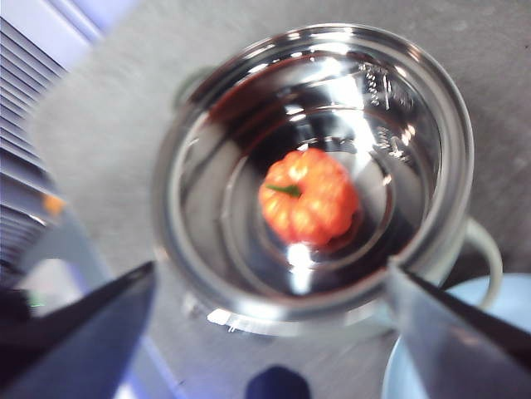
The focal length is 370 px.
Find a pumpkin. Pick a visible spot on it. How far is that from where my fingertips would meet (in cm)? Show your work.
Where the fingertips would meet: pixel (271, 270), depth ≈ 13.4 cm
Pumpkin: pixel (309, 197), depth ≈ 28.9 cm
Forward = object depth - fingertip depth = 28.9 - 13.4 = 15.5 cm
Right of the fingertips ≈ 2.9 cm
Down from the fingertips ≈ -2.7 cm
Straight-line distance = √(forward² + right² + down²) = √(15.5² + 2.9² + (-2.7)²) = 16.0 cm
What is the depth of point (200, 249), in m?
0.294
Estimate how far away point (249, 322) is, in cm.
23.8
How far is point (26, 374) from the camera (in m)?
0.062
